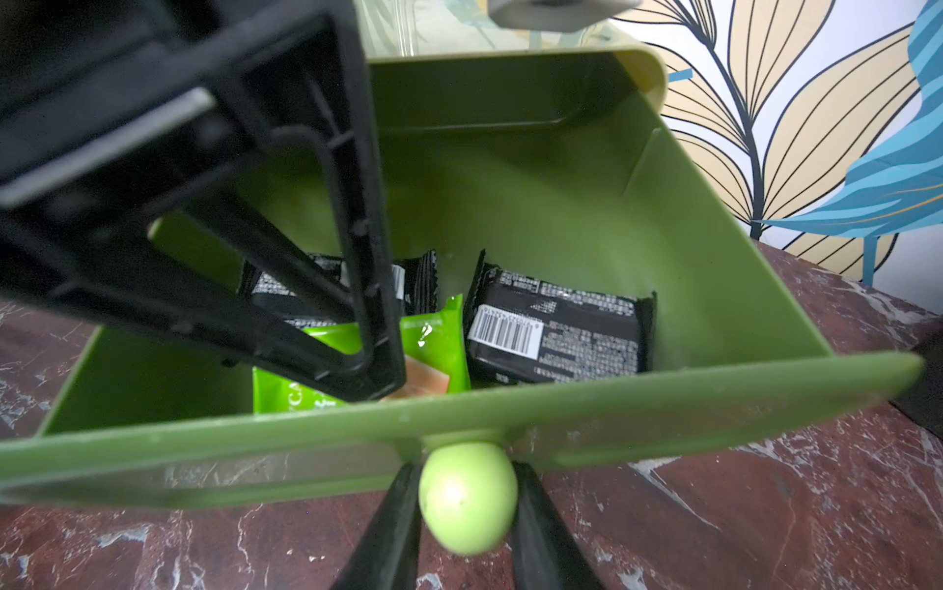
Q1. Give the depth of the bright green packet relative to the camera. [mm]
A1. Looks like 109 millimetres.

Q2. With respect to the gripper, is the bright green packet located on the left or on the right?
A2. Left, that's it.

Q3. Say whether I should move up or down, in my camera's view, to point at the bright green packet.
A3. That's a move up.

